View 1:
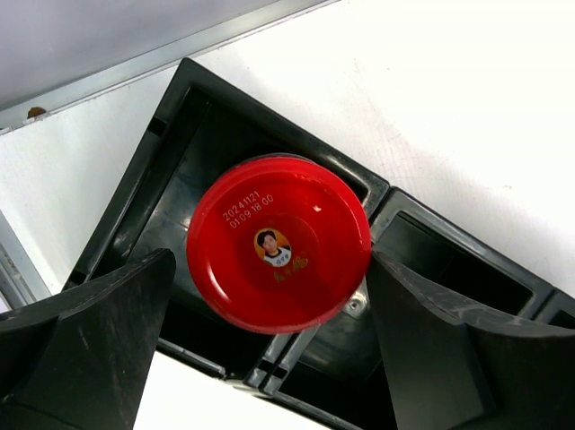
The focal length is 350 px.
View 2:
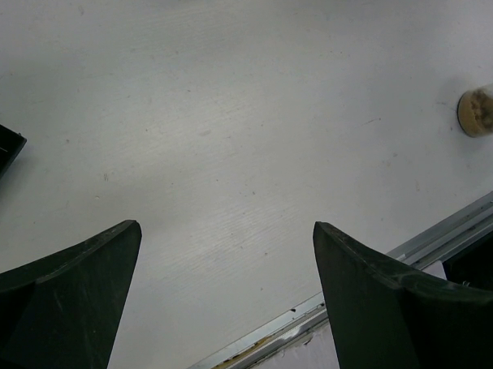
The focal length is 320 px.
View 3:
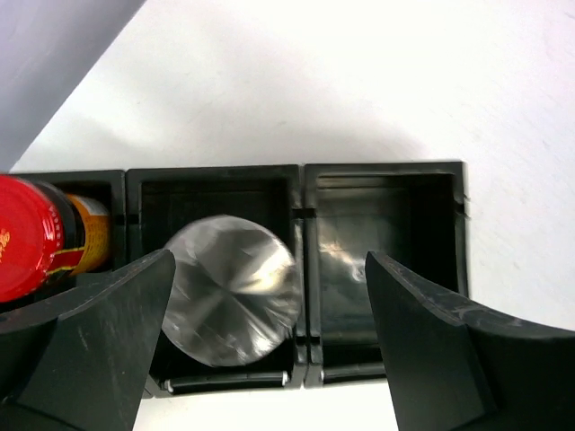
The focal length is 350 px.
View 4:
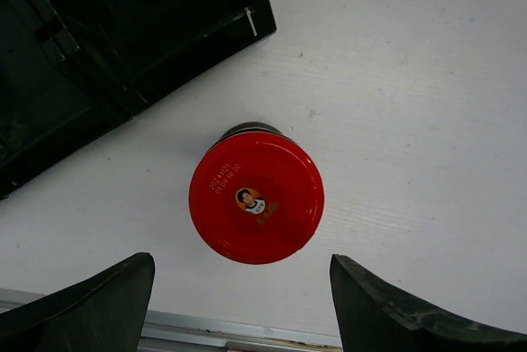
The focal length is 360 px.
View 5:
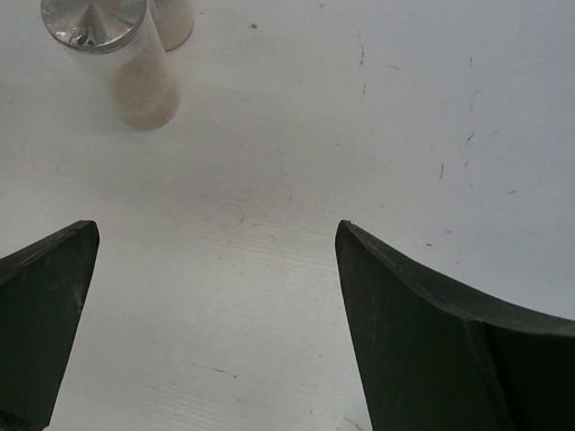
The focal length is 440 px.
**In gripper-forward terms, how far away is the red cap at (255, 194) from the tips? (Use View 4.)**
35 mm

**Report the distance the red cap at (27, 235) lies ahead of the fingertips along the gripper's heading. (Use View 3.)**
23 mm

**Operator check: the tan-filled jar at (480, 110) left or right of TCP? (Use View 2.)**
Right

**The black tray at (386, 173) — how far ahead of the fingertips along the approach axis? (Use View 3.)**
102 mm

